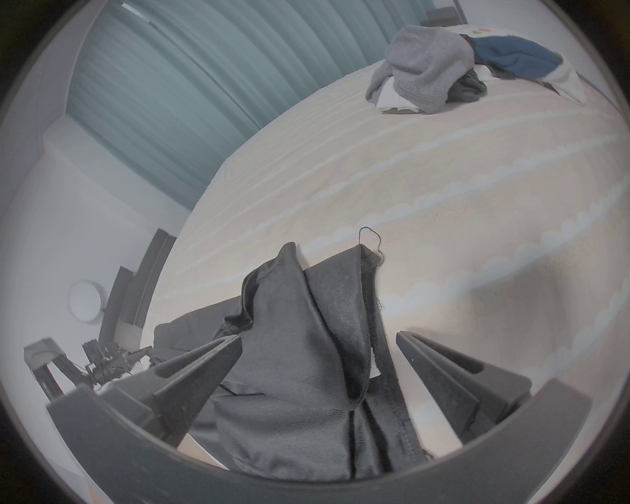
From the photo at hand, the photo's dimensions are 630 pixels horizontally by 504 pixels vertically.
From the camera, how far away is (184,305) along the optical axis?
0.334 meters

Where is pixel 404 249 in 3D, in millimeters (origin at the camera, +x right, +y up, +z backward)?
(72, 2, -128)

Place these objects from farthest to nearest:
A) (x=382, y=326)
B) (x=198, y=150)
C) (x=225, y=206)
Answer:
(x=198, y=150)
(x=225, y=206)
(x=382, y=326)

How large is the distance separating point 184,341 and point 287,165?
40.4 centimetres

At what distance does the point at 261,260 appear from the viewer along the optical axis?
22.7 centimetres

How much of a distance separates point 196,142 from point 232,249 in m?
1.802

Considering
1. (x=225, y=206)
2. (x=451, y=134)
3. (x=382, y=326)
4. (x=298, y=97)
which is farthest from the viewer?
(x=298, y=97)

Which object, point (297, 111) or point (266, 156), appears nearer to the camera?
point (266, 156)

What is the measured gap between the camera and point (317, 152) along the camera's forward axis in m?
0.293

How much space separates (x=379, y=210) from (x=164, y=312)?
66.7 cm

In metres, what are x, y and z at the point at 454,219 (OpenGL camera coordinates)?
(0.113, 0.027, -0.113)

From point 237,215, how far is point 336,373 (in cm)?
36.7

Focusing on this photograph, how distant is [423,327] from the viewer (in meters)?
0.096

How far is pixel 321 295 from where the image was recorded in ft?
0.458

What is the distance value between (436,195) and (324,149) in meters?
0.232

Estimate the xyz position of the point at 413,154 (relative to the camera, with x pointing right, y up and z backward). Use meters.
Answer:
(0.115, 0.115, -0.165)

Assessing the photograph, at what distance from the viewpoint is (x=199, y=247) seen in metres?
0.447

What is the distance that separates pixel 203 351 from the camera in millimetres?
63

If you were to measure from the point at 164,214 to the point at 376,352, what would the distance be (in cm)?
276.1

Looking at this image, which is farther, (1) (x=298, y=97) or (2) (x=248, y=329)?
(1) (x=298, y=97)

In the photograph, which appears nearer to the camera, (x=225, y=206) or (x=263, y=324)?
(x=263, y=324)

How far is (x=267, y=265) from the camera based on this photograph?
0.206m

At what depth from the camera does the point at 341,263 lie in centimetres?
13.9
